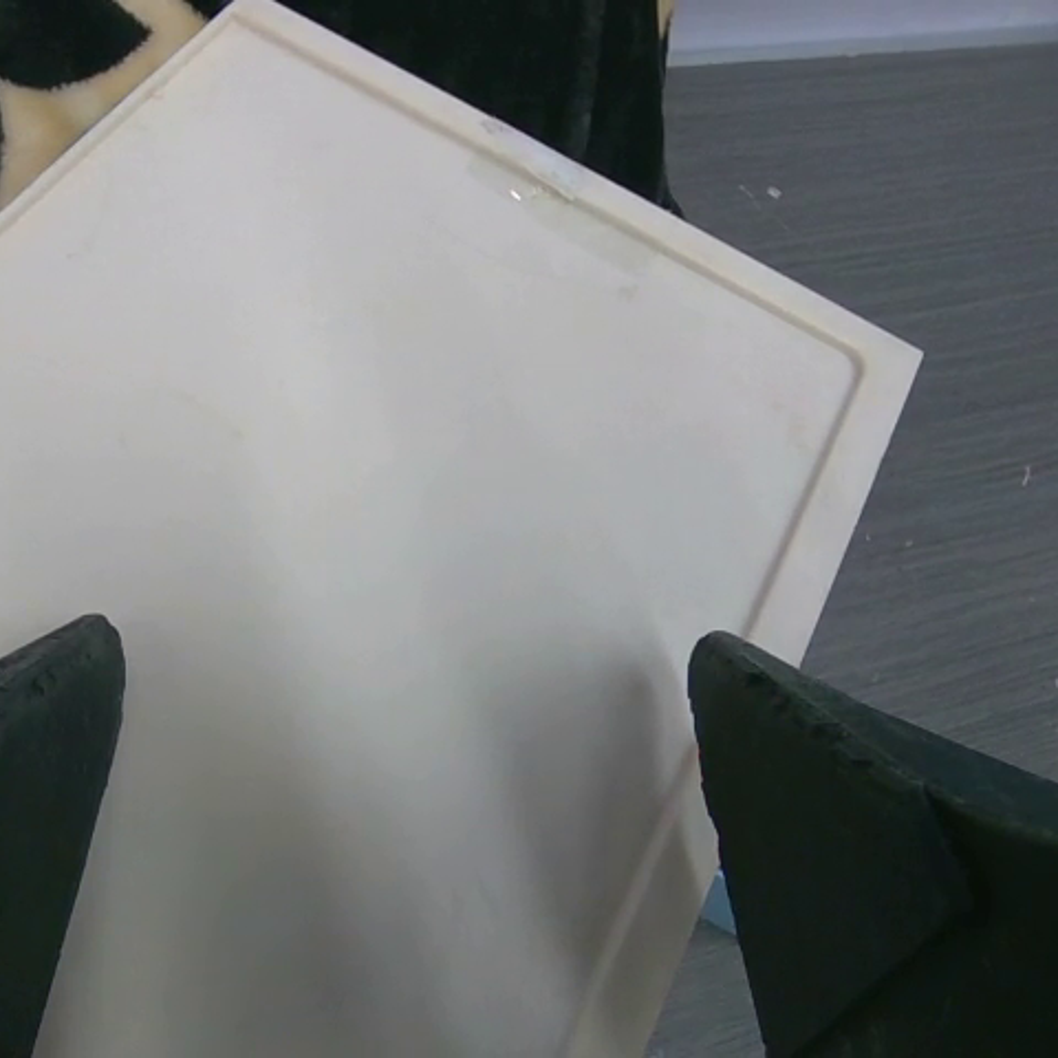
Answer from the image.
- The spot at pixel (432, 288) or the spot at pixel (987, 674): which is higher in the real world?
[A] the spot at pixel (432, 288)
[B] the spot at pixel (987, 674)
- [A]
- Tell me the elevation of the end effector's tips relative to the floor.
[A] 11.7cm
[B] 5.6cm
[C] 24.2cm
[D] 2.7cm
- [C]
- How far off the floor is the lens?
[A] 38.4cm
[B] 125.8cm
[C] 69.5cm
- [A]
